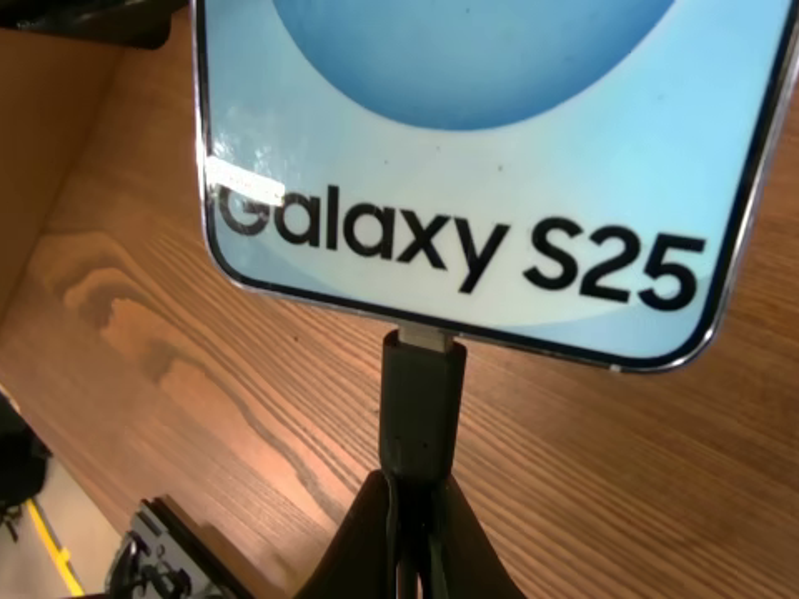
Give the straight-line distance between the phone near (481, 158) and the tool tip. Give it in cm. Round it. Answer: 6 cm.
